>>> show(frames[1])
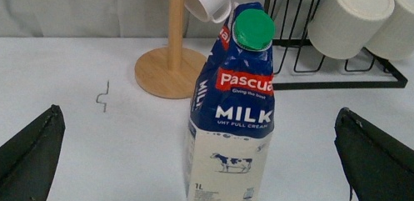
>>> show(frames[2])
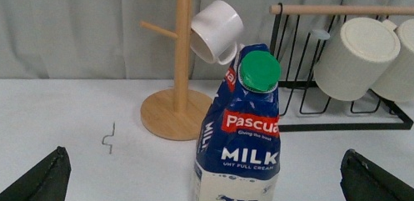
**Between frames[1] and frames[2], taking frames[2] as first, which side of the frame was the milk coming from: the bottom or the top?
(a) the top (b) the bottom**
b

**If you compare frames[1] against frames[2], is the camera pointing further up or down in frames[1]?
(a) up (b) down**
b

